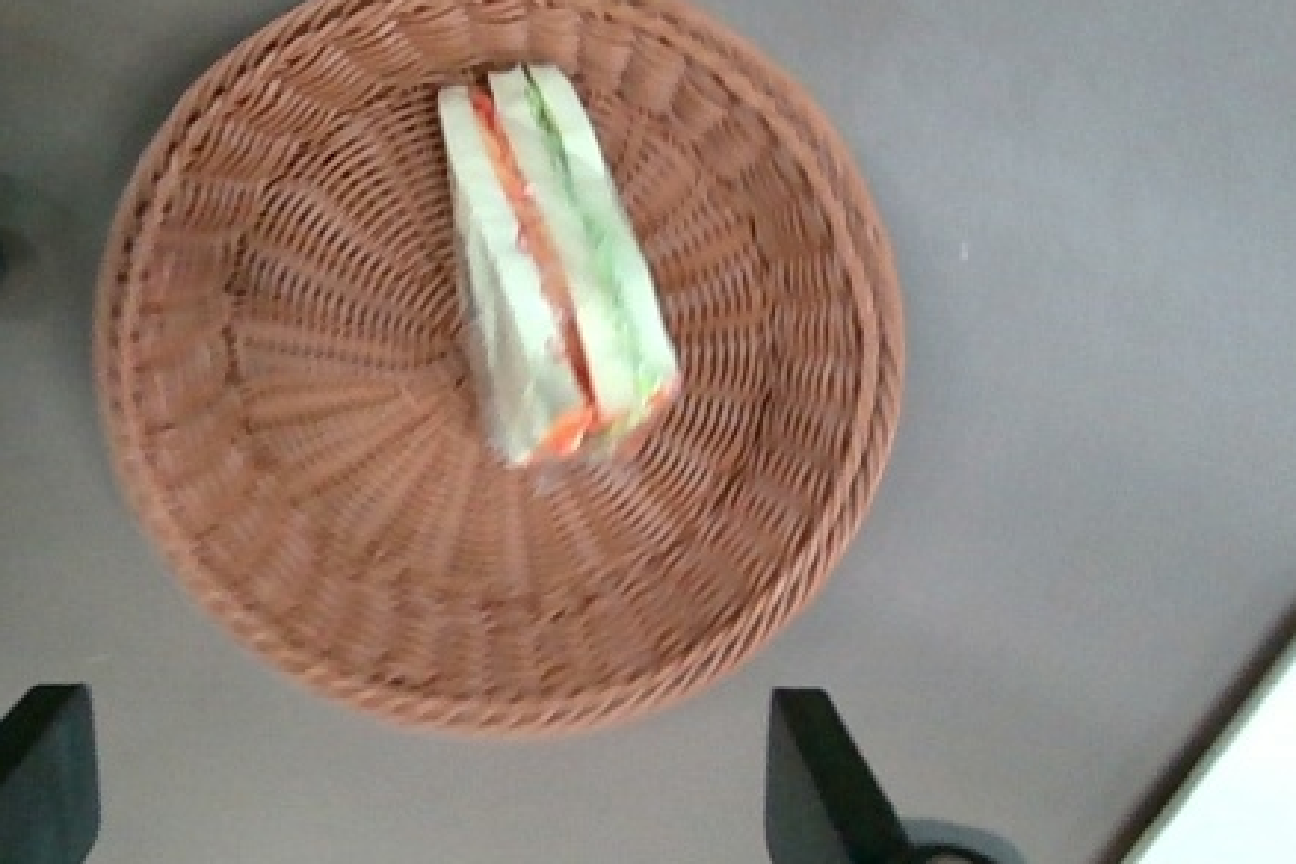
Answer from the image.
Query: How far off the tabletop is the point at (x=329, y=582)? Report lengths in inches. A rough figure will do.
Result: 1
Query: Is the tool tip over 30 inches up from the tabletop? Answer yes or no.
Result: No.
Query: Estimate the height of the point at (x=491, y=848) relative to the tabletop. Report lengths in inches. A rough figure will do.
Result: 0
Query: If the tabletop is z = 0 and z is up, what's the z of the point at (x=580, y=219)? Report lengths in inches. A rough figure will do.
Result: 3
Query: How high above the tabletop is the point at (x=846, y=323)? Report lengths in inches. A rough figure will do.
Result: 2
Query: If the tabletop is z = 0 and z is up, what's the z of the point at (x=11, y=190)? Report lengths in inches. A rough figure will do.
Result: 0
